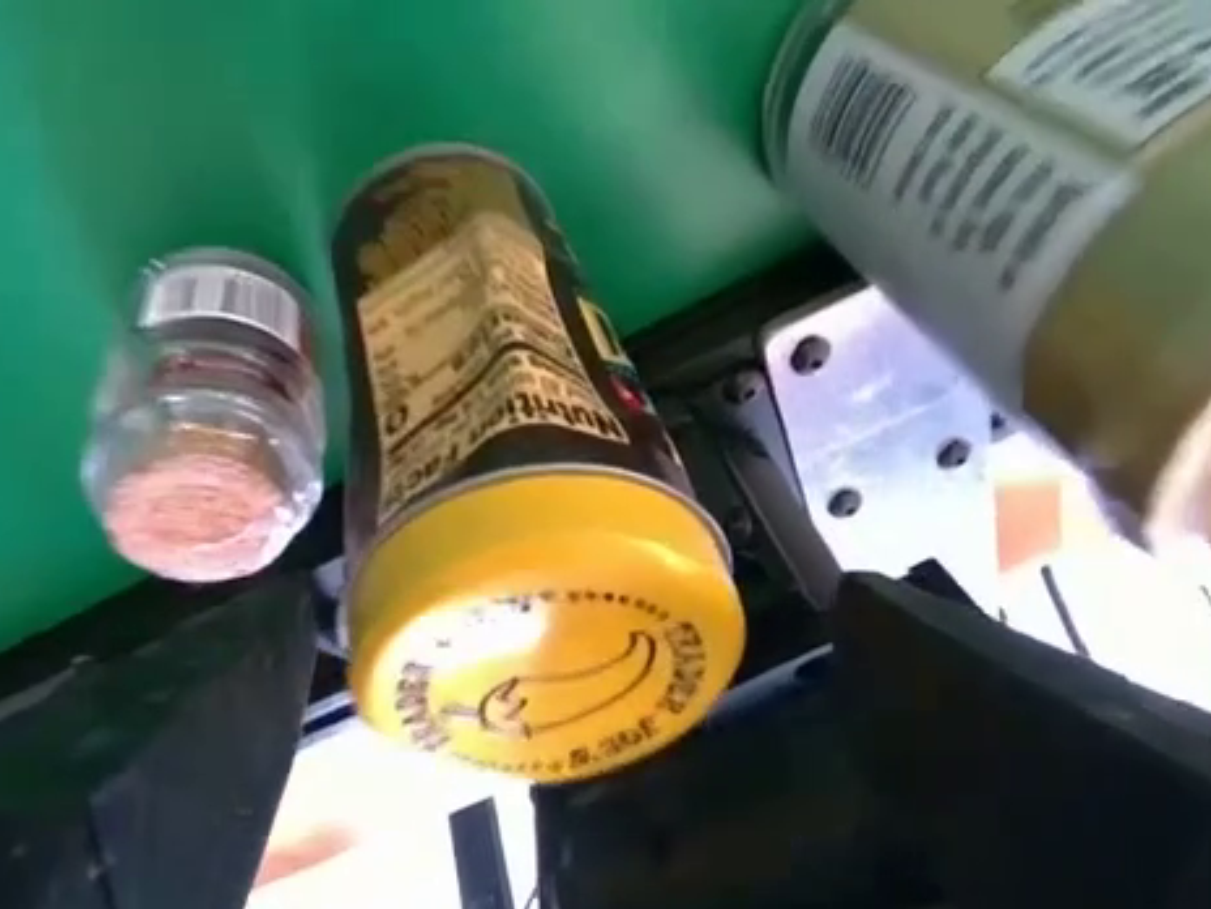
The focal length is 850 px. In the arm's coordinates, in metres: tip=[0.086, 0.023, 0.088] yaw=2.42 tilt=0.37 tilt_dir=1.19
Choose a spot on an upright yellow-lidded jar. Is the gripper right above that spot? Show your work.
Upright yellow-lidded jar: at (538, 602)
Where the gripper would land: (576, 614)
Gap right in the image ≈ -0.008 m
Gap up in the image ≈ 0.015 m
Image right, in the arm's axes = (cos(yaw), sin(yaw)) = (cos(2.42), sin(2.42)) = (-0.751, 0.661)
Image up, in the arm's axes = (-sin(yaw), cos(yaw)) = (-0.661, -0.751)
Move = gap right * image right + gap up * image up = -0.008 * (-0.751, 0.661) + 0.015 * (-0.661, -0.751) = (-0.004, -0.017) m
Goal = tip + move = (0.086, 0.023) + (-0.004, -0.017) = (0.082, 0.006) m
Distance to move = sqrt((-0.004)^2 + (-0.017)^2) = 0.017 m
Lined up (within 0.02 m)? 0.017 < 0.02, so yes
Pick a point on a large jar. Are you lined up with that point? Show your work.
Large jar: at (1073, 210)
Where the gripper would land: (576, 614)
Gap right in the image ≈ 0.060 m
Gap up in the image ≈ 0.044 m
Image right, in the arm's axes = (cos(yaw), sin(yaw)) = (cos(2.42), sin(2.42)) = (-0.751, 0.661)
Image up, in the arm's axes = (-sin(yaw), cos(yaw)) = (-0.661, -0.751)
Move = gap right * image right + gap up * image up = 0.060 * (-0.751, 0.661) + 0.044 * (-0.661, -0.751) = (-0.074, 0.007) m
Goal = tip + move = (0.086, 0.023) + (-0.074, 0.007) = (0.012, 0.030) m
Distance to move = sqrt((-0.074)^2 + 0.007^2) = 0.074 m
Lined up (within 0.02 m)? 0.074 >= 0.02, so no
